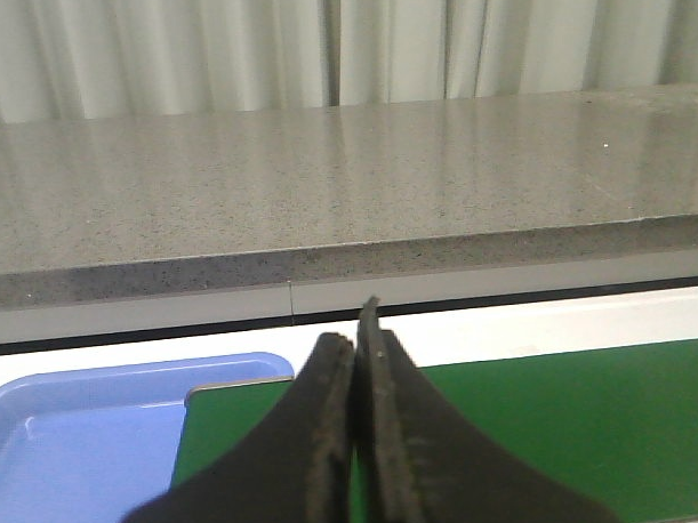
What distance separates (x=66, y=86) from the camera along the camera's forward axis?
3.526ft

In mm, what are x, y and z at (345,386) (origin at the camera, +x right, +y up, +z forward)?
(-1, -22, 99)

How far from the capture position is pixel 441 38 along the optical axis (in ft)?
3.534

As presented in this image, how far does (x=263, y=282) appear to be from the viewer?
585mm

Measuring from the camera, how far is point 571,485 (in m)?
0.337

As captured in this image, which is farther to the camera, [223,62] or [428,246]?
[223,62]

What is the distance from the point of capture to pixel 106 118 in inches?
43.23

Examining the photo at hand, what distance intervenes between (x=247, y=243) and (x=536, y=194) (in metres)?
0.338

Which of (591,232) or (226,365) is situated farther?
(591,232)

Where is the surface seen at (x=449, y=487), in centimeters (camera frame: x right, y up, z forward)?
(1.1, -2.5, 6.4)

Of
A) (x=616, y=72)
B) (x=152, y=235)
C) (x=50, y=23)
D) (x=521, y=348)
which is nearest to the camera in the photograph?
(x=521, y=348)

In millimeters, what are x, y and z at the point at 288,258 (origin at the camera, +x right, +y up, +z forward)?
(-62, 3, 573)

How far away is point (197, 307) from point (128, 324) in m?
0.074

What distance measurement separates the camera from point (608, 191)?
650 mm

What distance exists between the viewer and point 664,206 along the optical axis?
604mm

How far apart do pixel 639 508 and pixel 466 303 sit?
32.3 cm

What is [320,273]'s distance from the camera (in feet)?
1.923

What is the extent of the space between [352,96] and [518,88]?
347 mm

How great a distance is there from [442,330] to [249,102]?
2.296 ft

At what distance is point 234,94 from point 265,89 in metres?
0.061

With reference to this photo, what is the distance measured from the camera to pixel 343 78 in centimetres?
109.8

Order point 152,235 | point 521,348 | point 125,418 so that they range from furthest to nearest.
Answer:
point 152,235 > point 521,348 > point 125,418

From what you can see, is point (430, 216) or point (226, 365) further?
point (430, 216)
